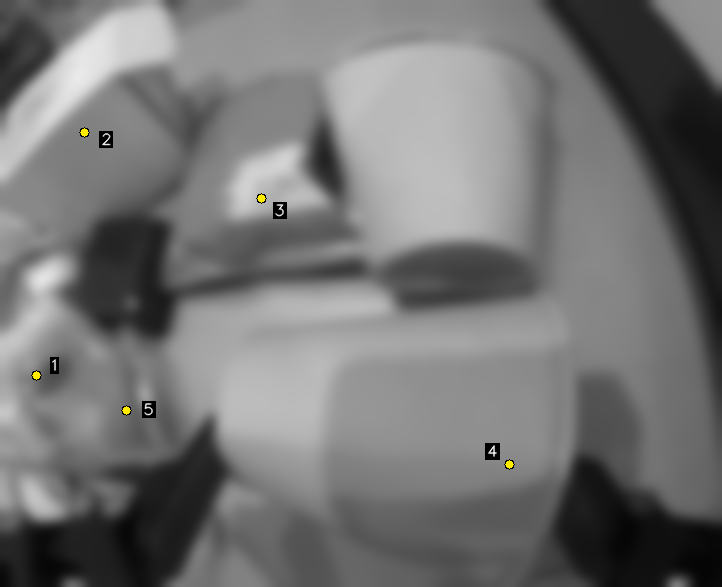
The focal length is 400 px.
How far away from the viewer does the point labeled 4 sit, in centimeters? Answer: 6.9 cm.
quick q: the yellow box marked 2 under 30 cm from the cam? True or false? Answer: True.
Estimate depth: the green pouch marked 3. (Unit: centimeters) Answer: 13.7 cm.
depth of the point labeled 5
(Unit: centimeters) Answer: 13.1 cm.
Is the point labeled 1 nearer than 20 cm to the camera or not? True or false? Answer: True.
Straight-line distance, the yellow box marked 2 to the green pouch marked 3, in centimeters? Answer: 8.7 cm.
